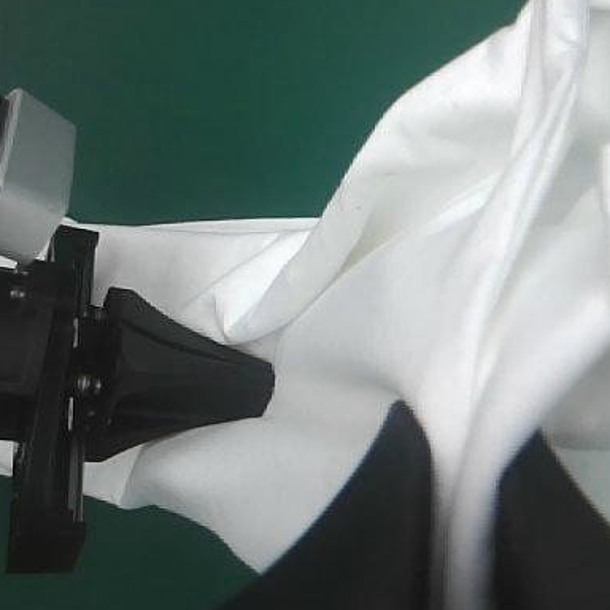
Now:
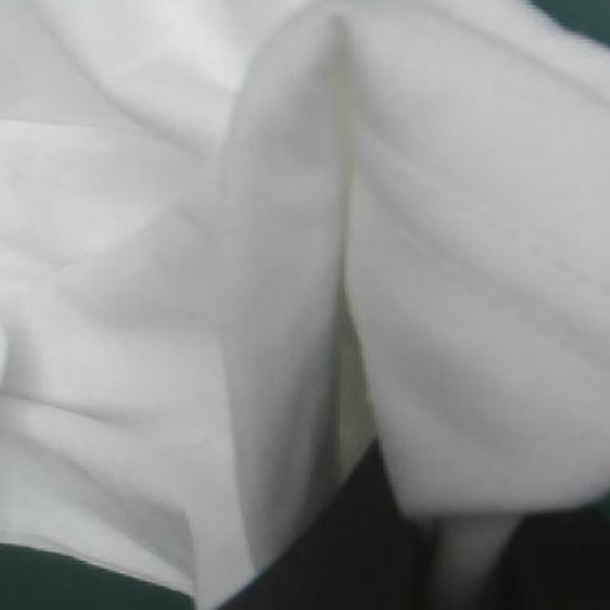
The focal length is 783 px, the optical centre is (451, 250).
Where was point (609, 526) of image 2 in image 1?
on the gripper
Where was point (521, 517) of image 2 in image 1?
on the gripper
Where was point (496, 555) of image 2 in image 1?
on the gripper
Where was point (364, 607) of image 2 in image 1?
on the gripper
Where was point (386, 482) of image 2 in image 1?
on the gripper
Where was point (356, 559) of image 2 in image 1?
on the gripper
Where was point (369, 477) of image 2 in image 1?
on the gripper
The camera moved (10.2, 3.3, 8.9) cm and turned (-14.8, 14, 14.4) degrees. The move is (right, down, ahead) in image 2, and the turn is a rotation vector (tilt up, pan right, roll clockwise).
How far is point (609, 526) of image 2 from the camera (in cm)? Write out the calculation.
Same point in image 1: it moves with the camera, so can't triangulate
Depth by eye ≈ 8.4 cm
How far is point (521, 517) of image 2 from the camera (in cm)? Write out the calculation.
Same point in image 1: it moves with the camera, so can't triangulate
Depth by eye ≈ 8.6 cm
